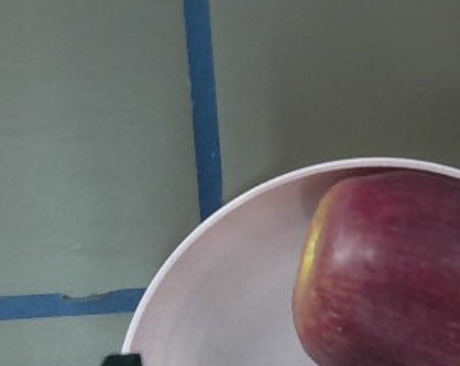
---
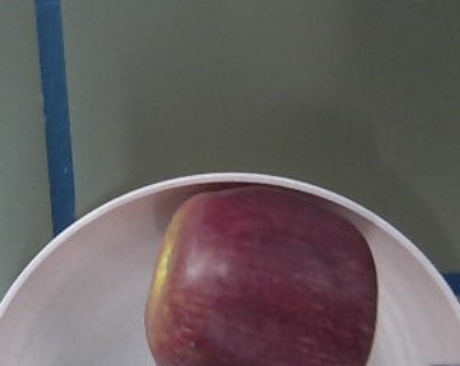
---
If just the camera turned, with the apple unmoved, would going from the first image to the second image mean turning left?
no
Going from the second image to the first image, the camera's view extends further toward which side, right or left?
left
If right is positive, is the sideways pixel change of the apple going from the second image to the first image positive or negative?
positive
